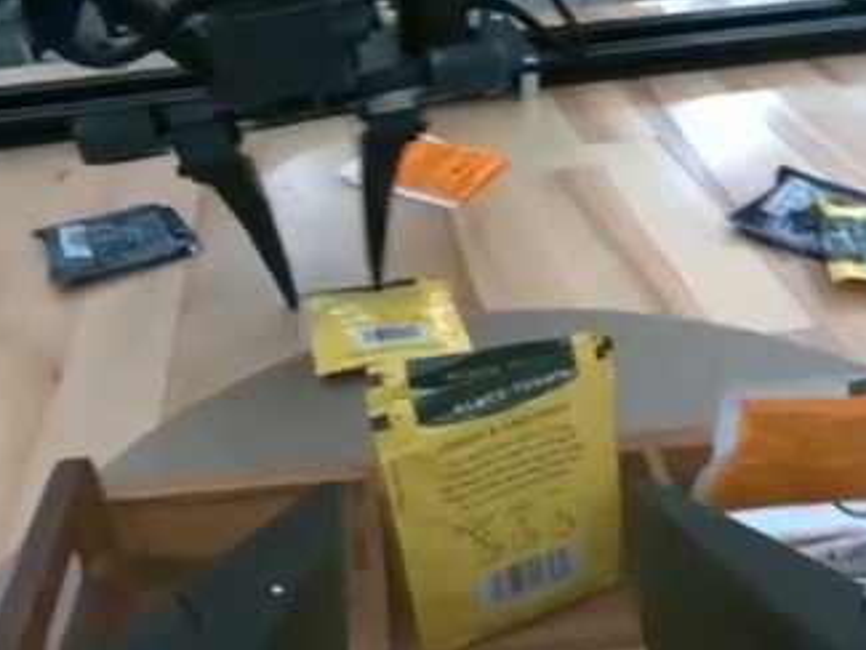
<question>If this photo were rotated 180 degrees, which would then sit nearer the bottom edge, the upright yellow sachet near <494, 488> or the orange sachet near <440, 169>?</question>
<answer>the orange sachet</answer>
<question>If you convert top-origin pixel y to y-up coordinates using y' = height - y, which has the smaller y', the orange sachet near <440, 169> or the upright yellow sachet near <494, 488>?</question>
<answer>the upright yellow sachet</answer>
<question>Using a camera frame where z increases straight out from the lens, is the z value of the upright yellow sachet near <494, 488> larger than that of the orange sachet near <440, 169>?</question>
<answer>no</answer>
